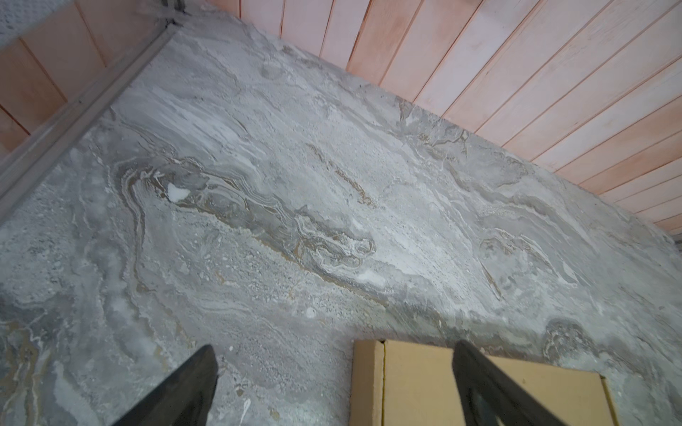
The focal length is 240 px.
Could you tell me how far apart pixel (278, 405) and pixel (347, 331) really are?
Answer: About 8.6 centimetres.
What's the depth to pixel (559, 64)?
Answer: About 36.5 centimetres.
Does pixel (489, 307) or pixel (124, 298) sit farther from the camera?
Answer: Pixel (489, 307).
